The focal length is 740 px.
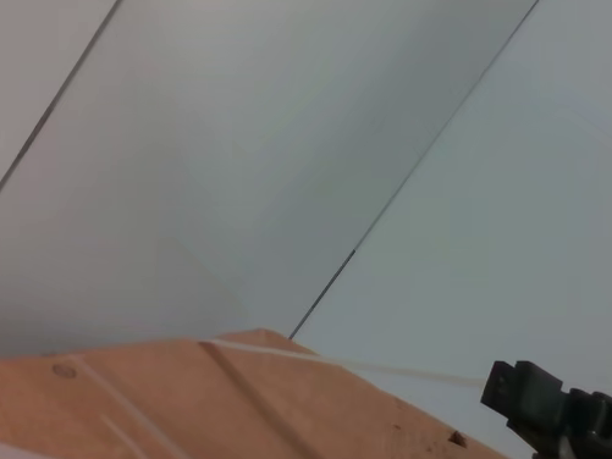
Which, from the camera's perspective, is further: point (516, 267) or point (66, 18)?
point (516, 267)

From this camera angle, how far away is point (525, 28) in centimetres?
73.9

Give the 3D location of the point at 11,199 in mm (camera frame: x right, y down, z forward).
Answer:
(-232, -24, 599)

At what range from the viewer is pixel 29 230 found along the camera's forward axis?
620mm

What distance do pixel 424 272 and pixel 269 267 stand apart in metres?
0.159

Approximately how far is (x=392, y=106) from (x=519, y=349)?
0.265 metres

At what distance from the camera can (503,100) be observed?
0.742 meters

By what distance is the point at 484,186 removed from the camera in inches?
29.25

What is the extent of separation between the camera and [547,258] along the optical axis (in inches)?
27.94

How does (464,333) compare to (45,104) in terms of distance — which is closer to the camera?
(45,104)

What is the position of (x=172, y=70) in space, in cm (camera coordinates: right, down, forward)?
(-10.7, -12.9, 60.3)

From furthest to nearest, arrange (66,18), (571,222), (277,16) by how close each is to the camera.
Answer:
(571,222), (277,16), (66,18)

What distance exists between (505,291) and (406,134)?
18.5 centimetres

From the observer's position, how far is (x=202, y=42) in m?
0.603

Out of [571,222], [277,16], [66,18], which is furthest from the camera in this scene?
[571,222]

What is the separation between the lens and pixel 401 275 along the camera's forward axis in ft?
2.529

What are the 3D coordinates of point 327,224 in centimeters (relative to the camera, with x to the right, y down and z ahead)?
(2.3, -0.6, 76.9)

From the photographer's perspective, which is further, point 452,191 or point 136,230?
point 452,191

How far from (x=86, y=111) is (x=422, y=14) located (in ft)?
1.043

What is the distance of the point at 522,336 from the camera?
712 millimetres

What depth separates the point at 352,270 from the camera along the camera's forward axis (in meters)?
0.793

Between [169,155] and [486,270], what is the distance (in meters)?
0.327

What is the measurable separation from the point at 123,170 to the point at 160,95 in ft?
0.235
